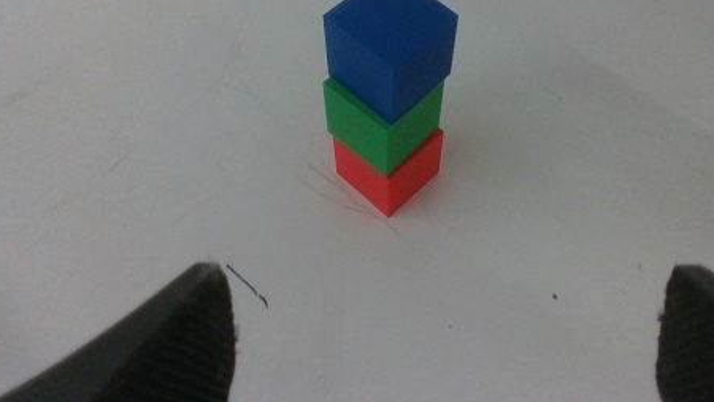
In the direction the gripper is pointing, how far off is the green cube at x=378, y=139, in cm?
27.8
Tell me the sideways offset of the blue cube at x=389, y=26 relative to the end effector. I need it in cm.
2.0 to the left
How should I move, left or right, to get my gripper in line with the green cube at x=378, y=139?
left
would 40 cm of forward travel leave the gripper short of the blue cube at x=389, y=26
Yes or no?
no
